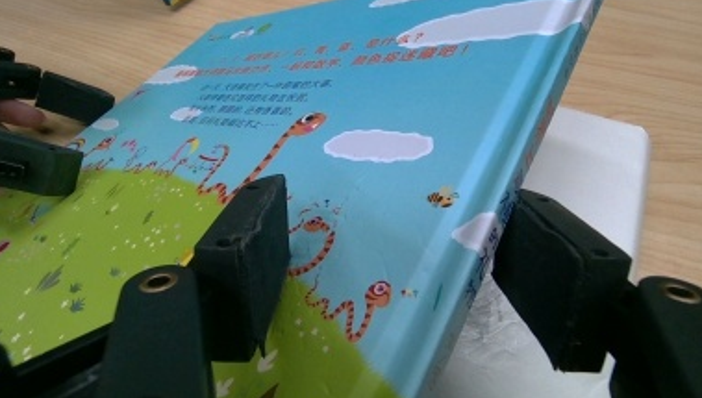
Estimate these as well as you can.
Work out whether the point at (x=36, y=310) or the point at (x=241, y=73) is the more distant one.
point at (x=241, y=73)
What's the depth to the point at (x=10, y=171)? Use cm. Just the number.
17.8
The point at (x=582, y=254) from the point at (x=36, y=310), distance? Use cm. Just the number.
17.4
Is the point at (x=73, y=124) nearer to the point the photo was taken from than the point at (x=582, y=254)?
no
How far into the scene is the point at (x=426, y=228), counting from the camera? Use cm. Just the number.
8.6
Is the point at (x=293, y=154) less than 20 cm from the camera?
yes
